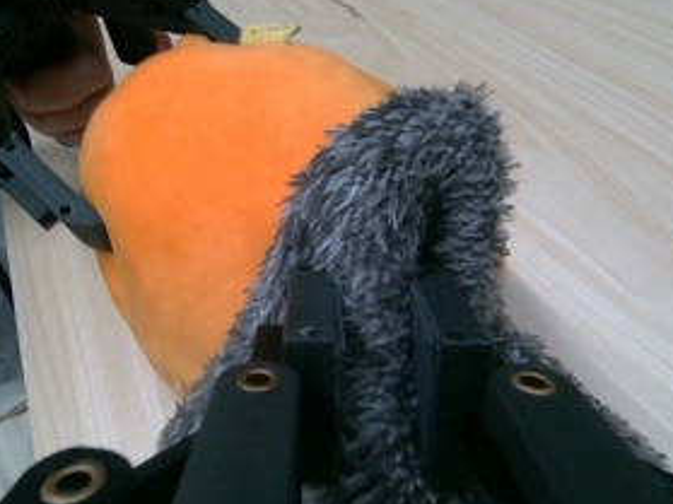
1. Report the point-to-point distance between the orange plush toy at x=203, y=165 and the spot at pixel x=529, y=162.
164 millimeters
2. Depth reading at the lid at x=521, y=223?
lid not visible
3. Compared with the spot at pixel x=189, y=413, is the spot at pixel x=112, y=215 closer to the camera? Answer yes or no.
no
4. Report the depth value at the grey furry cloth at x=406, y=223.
93 millimeters
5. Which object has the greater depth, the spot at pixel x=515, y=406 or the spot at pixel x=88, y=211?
the spot at pixel x=88, y=211
